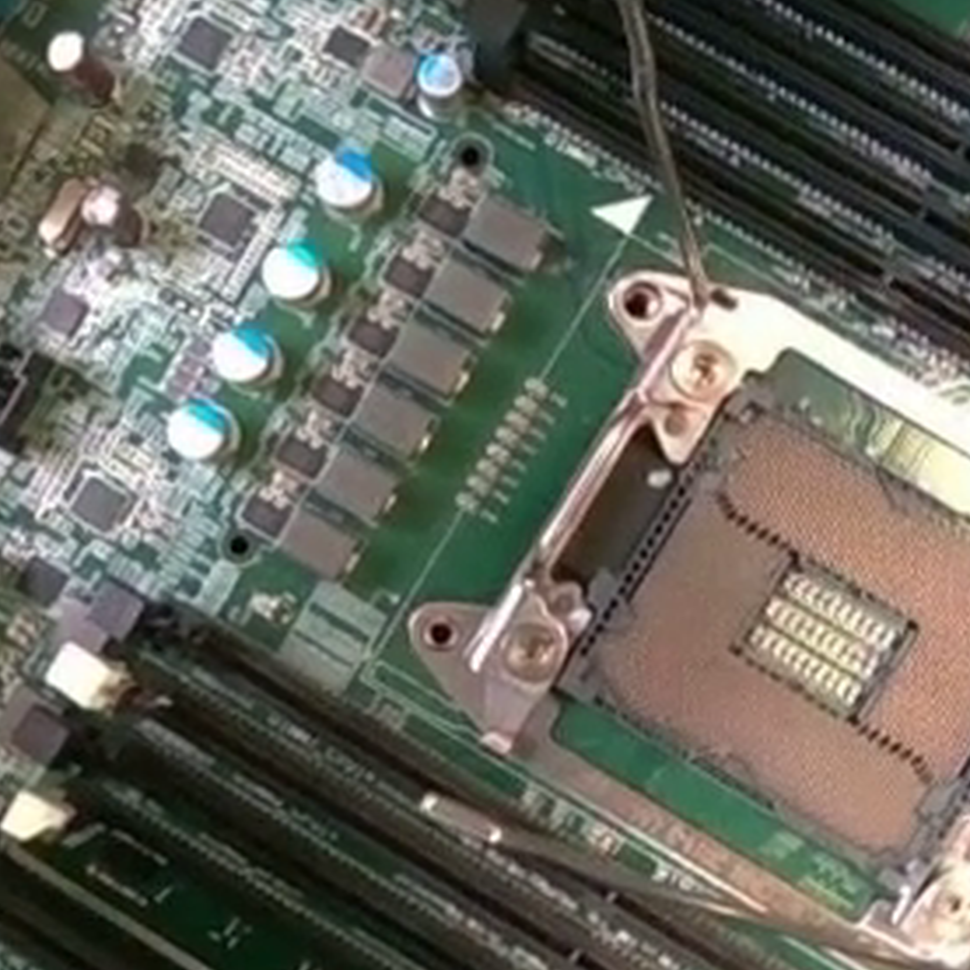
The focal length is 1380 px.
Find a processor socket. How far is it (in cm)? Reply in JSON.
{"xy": [814, 628], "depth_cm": 19.9}
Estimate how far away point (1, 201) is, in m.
0.208
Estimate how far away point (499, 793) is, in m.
0.203
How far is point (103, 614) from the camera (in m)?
0.188
